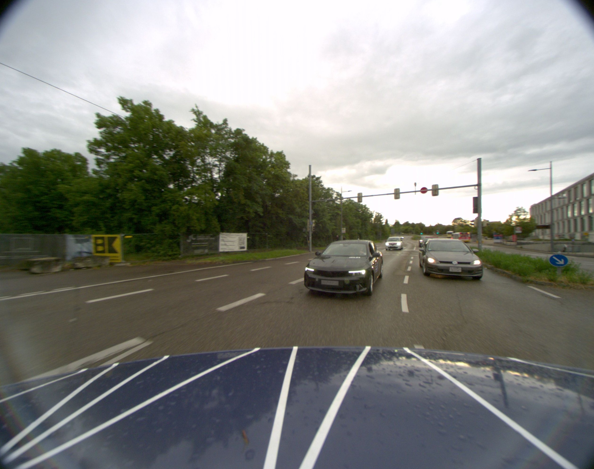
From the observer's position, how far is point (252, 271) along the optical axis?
10.9m

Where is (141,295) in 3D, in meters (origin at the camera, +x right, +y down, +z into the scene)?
(-4.80, 1.89, 6.57)

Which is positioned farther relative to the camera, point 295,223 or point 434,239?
point 295,223

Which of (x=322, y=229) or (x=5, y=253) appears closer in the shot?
(x=5, y=253)

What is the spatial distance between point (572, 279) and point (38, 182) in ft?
138

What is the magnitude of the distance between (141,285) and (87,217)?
37.1ft

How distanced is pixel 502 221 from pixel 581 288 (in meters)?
48.1

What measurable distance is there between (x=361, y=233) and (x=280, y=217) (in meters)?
39.0

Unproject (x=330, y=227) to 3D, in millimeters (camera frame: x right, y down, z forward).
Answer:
(5527, -1099, 35843)

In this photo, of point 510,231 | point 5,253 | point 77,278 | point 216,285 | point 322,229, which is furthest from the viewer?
point 510,231

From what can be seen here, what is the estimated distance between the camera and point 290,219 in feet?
92.7

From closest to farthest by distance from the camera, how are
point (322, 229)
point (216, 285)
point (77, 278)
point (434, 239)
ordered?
point (216, 285) → point (77, 278) → point (434, 239) → point (322, 229)

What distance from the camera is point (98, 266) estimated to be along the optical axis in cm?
1249

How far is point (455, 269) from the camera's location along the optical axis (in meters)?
7.77

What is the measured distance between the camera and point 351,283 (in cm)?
573

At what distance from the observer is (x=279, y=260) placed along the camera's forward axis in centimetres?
1630

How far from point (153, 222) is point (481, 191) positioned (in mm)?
24813

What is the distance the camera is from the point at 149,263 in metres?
14.5

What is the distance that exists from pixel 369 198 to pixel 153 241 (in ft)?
62.6

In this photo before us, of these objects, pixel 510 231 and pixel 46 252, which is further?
pixel 510 231

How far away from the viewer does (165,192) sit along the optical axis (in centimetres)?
1693

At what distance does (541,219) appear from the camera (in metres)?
77.4

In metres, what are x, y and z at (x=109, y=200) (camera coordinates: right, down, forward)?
(-13.51, -2.43, 15.44)
